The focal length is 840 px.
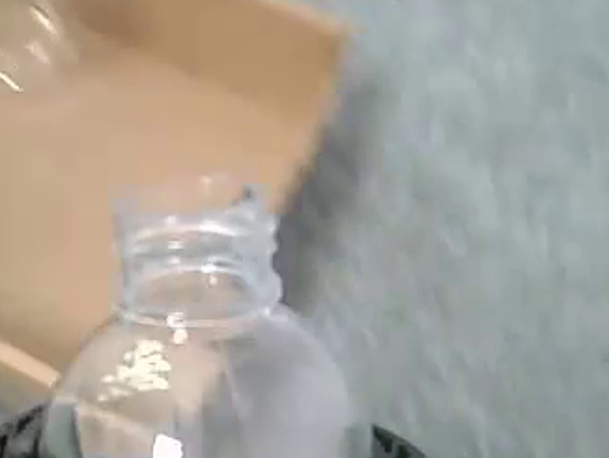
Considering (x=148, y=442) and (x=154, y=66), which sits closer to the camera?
(x=148, y=442)

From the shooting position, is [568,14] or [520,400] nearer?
[520,400]

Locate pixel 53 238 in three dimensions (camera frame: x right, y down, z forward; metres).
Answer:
(-0.090, 0.003, 0.297)

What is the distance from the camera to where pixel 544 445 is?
289mm

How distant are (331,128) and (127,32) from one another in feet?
0.293

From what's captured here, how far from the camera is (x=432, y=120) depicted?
0.348 meters

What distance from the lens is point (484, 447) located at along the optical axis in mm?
285

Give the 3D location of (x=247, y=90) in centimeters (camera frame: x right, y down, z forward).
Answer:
(-2.3, -5.4, 33.6)

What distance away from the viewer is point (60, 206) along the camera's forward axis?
11.95 inches

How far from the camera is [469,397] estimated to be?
0.293 meters

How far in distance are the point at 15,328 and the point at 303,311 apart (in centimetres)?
10.0

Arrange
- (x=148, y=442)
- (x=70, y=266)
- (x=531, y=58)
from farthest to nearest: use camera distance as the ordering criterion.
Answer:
(x=531, y=58) > (x=70, y=266) > (x=148, y=442)

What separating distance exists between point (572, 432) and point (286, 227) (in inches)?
4.79

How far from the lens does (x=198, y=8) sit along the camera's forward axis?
0.315m

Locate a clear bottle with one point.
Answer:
(195, 417)

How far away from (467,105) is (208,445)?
0.892 ft

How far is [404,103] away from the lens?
13.78 inches

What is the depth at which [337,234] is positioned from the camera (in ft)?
1.038
